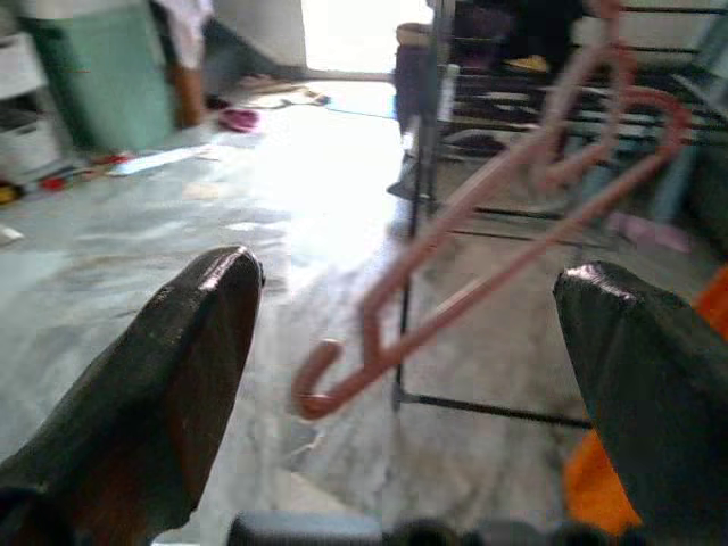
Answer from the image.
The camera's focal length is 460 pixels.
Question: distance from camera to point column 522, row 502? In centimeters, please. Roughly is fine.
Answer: ~81 cm

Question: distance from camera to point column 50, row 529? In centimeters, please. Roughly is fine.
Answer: ~5 cm

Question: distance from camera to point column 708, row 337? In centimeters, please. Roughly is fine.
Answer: ~7 cm

